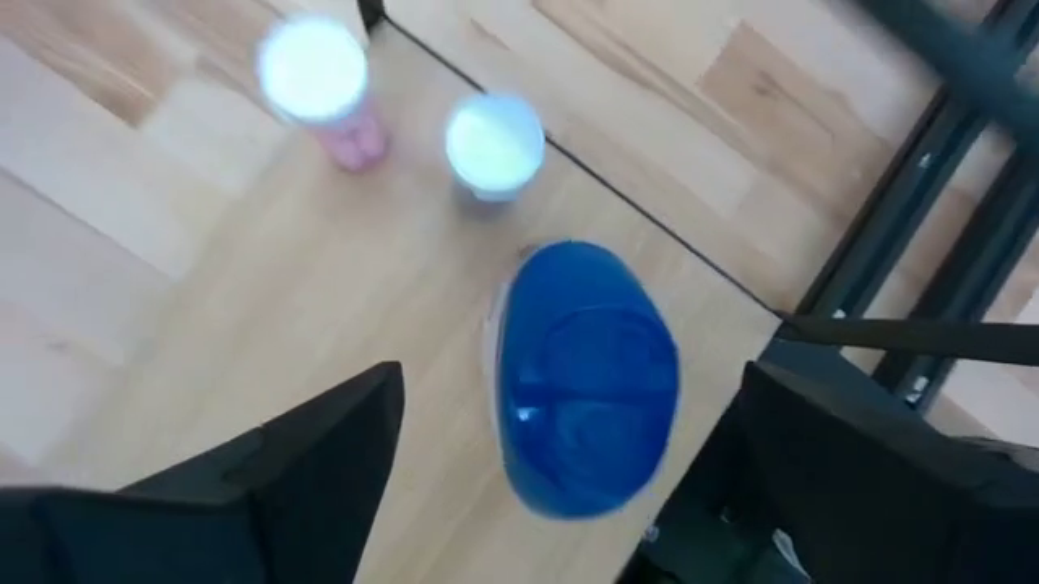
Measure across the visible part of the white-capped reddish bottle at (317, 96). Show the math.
True span ≈ 2.4 cm
Endpoints: (275, 108), (367, 82)
Apparent span = √((367 − 275)² + (108 − 82)²) = 96 px
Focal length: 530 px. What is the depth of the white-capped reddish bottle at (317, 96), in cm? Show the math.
Distance = focal length × true span ÷ apparent span = 530 × 2.4 ÷ 96 = 13.2 cm
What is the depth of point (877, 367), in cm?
26.5
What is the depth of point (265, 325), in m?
0.188
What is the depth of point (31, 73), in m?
0.217
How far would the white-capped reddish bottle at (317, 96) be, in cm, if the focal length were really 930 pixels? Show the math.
Distance = focal length × true span ÷ apparent span = 930 × 2.4 ÷ 96 = 23.2 cm
